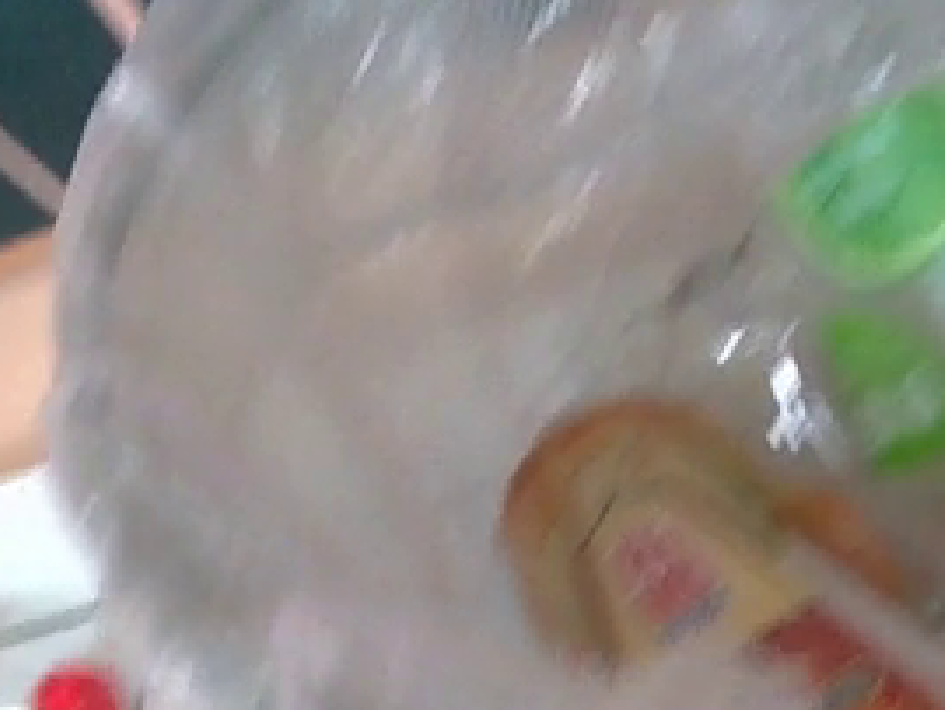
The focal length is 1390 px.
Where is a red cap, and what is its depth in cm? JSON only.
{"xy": [78, 701], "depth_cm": 51.0}
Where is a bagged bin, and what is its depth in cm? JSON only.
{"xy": [453, 89], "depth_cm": 31.0}
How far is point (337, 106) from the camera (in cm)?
29.0
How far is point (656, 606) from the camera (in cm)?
27.1
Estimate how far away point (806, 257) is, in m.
0.317
